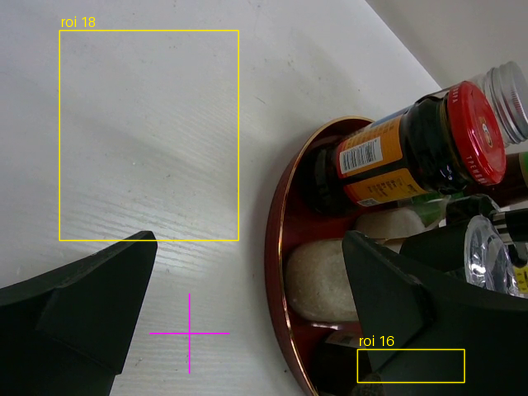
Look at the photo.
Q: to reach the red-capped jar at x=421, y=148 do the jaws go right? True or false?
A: True.
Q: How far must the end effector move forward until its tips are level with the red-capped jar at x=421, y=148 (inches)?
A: 2.7 inches.
